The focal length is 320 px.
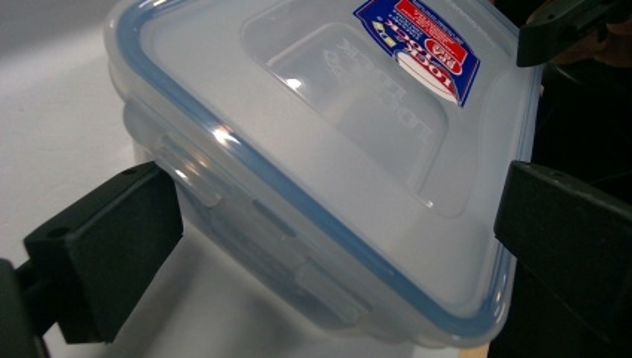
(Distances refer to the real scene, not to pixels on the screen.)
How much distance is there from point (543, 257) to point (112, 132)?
15.1 centimetres

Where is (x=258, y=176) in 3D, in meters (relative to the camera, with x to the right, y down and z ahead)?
(-0.013, -0.001, 0.074)

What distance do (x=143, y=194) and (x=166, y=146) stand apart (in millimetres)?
13

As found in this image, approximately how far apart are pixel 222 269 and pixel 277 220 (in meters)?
0.059

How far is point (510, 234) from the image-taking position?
87 millimetres

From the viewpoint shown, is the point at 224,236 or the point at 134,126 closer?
the point at 134,126

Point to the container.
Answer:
(313, 149)

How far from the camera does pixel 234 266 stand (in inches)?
4.96

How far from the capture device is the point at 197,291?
116 millimetres

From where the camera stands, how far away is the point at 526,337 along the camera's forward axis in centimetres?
18.9

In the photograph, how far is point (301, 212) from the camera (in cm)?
7.4

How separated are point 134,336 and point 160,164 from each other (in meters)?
0.061

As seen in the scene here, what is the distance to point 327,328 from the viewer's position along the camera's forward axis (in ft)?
0.425

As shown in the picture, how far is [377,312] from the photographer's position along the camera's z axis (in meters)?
0.079

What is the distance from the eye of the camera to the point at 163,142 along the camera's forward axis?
7.9 cm

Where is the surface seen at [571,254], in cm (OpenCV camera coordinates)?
(5.7, 1.7, 7.1)

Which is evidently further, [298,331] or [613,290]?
[298,331]
